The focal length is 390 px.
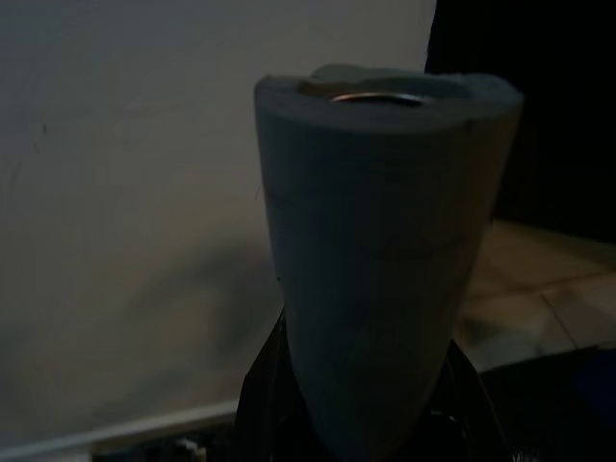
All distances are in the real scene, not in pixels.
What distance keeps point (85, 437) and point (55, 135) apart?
54.0 cm

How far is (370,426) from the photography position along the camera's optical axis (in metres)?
0.063

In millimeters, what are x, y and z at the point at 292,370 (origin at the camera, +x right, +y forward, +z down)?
(-4, 68, 25)

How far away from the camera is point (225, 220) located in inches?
13.69

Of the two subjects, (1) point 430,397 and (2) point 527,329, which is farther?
(2) point 527,329

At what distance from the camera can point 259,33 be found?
0.240m

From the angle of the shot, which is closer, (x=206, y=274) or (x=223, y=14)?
(x=223, y=14)

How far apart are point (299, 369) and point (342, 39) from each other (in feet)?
0.786

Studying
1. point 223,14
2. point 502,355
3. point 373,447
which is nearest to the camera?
point 373,447

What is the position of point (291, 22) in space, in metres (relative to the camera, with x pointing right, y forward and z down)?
(-0.014, 0.239, -0.129)

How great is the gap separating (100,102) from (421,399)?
0.883 feet

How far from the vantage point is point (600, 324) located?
83.1 cm

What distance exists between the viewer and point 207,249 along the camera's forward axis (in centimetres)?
36.8

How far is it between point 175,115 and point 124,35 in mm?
57

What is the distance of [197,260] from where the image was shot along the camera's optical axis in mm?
375

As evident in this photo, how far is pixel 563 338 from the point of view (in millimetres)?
839

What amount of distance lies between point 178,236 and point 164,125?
0.111 metres

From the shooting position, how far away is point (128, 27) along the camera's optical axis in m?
0.225

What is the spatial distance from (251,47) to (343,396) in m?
0.237

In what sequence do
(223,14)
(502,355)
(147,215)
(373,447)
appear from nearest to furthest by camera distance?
(373,447) < (223,14) < (147,215) < (502,355)

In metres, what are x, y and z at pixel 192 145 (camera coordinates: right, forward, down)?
(-0.090, 0.288, -0.063)

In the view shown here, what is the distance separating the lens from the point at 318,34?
24.7 centimetres

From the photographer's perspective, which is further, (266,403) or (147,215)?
(147,215)
